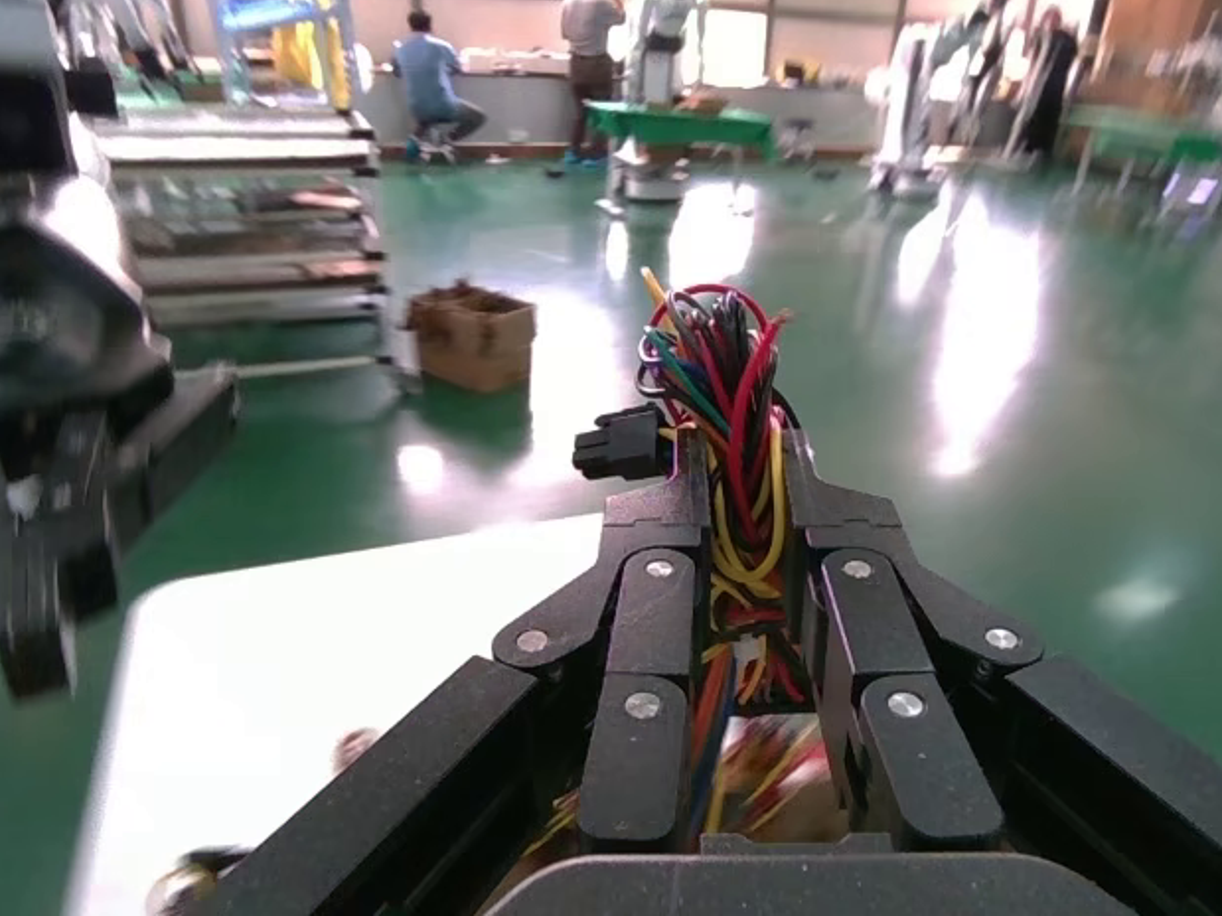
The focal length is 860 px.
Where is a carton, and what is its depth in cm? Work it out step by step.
Pixel: (468, 322)
Edges: (408, 315), (529, 357)
Size in pixels = √((529 − 408)² + (357 − 315)²) = 128 px
True size ≈ 42.6 cm
Depth = focal length × true size / size in pixels = 860 × 42.6 / 128 = 286.2 cm
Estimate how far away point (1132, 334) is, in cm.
345.0
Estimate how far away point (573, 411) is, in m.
2.750
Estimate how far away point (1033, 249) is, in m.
4.476
